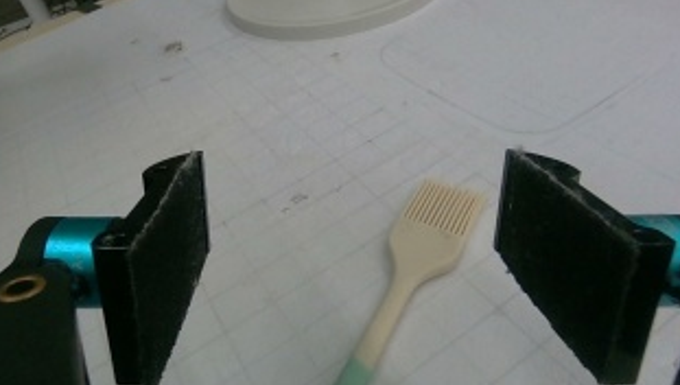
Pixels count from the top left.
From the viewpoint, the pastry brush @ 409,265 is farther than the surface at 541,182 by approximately 113 mm.
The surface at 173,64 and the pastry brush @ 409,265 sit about 280 mm from each other.
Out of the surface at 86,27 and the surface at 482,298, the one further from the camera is the surface at 86,27.
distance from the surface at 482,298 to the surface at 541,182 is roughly 116 mm
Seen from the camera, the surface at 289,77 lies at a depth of 337 mm.
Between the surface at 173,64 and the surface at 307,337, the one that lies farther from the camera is the surface at 173,64.
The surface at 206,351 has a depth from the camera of 196 mm.
